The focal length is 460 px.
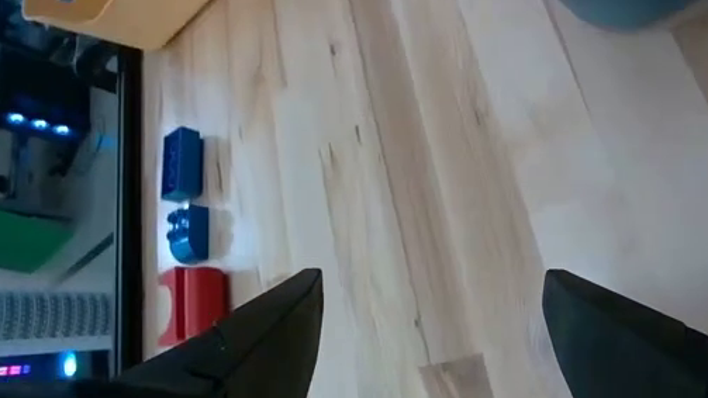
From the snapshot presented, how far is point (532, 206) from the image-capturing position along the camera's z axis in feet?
0.720

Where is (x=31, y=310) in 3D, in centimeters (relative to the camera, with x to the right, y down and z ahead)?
(-86.2, 30.0, 128.8)

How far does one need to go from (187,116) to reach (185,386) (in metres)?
0.465

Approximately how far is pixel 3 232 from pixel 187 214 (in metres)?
3.446

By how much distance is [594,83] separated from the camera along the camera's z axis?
0.210 metres

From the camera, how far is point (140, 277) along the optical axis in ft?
1.597

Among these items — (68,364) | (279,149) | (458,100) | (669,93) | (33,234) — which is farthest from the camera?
(33,234)

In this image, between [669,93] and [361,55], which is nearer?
[669,93]

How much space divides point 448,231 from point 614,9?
0.431 ft

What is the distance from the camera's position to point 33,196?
3.479 m

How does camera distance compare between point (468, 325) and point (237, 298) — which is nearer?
point (468, 325)

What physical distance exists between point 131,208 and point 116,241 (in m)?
0.038

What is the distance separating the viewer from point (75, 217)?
10.836ft

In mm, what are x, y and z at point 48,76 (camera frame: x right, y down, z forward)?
(-2142, -861, 3421)

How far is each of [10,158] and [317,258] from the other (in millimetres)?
3996

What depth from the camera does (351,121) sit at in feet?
1.047

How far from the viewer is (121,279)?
1.579ft

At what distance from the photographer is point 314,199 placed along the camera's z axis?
331 mm

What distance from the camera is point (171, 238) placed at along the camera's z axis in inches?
16.41

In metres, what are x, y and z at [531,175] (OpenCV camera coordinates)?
(0.090, -0.012, 0.223)

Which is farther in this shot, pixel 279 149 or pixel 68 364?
pixel 68 364

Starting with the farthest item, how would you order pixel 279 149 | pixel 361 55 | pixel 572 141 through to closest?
pixel 279 149 → pixel 361 55 → pixel 572 141

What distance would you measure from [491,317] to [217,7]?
1.381 ft
